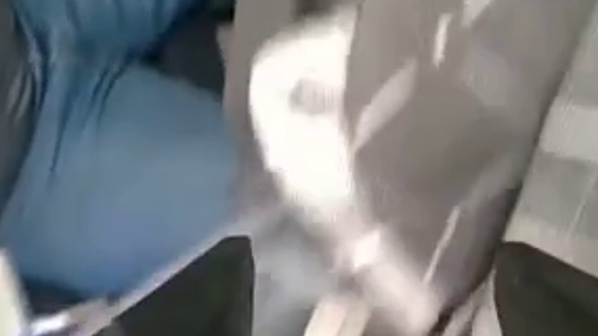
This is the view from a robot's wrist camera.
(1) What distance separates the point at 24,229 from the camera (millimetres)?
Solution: 815 mm
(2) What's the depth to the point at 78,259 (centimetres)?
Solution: 80.3 cm
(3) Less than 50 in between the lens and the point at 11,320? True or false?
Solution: True
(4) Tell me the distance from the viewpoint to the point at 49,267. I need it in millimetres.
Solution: 820 mm
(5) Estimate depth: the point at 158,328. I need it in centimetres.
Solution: 7.4 cm
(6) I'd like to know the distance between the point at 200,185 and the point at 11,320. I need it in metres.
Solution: 0.231 m
